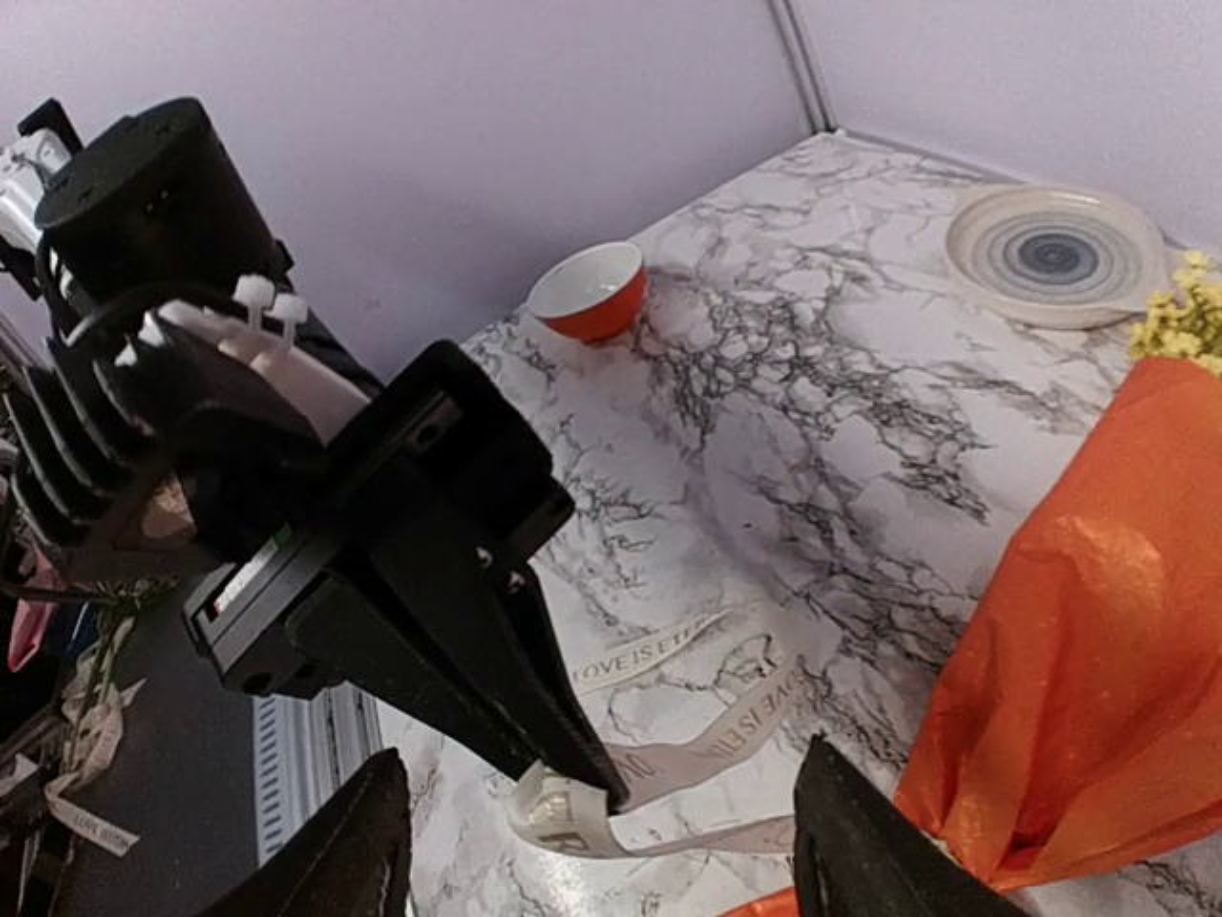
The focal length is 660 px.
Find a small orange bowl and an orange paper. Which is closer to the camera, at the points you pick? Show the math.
Small orange bowl: pixel (562, 304), depth ≈ 61.6 cm
Orange paper: pixel (1066, 755), depth ≈ 20.5 cm
Depths: 20.5 < 61.6
Closer to the camera: orange paper
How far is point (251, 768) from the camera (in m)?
0.42
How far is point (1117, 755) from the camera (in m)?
0.19
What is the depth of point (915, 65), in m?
0.57
